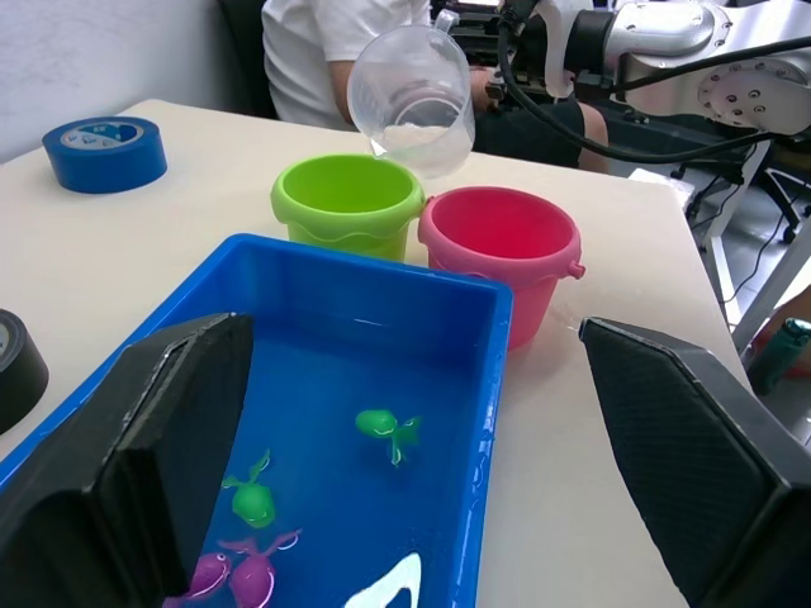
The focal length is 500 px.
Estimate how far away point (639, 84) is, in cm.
31.8
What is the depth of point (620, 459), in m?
0.086
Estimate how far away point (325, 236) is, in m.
0.349
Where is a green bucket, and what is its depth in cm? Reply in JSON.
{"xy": [347, 200], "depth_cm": 43.8}
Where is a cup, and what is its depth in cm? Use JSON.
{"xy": [412, 95], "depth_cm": 41.4}
